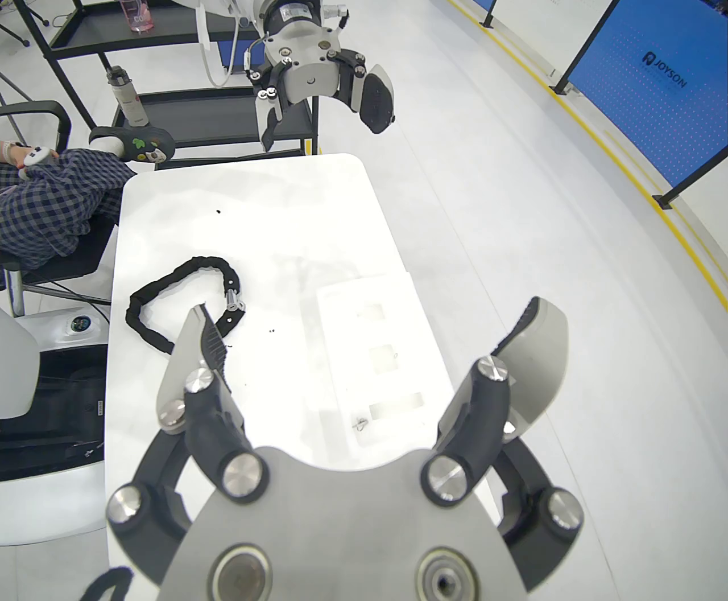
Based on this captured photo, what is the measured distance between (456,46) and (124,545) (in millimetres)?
3605

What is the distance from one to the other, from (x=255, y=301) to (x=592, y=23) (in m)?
3.609

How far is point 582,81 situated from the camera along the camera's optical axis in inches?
88.52

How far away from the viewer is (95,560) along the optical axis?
0.727 metres

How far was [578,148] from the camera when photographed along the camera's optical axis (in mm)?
2005

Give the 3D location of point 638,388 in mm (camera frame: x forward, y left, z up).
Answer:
(1182, -1362, -482)

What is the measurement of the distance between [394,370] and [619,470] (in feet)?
4.298

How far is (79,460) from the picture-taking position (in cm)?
61.1

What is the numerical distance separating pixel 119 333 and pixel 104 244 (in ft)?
1.323

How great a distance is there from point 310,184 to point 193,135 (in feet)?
2.207

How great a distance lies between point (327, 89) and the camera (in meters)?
0.282

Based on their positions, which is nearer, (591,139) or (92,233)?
(92,233)

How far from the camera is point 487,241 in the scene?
1463mm

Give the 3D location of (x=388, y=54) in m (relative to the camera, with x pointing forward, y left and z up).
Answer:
(2.235, -0.284, 2.009)

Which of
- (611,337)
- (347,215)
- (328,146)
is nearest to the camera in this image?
(347,215)

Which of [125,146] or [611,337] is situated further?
[611,337]

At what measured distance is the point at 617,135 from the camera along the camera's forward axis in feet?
6.850

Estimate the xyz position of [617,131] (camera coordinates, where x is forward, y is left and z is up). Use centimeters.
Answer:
(209.4, -223.4, 133.6)

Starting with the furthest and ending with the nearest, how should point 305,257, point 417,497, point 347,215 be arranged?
point 347,215
point 305,257
point 417,497

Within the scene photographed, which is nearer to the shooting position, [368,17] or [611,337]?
[611,337]

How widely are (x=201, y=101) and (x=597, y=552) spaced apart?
7.839 ft

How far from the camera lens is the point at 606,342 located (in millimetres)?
1271

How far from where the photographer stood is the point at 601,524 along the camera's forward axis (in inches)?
36.02
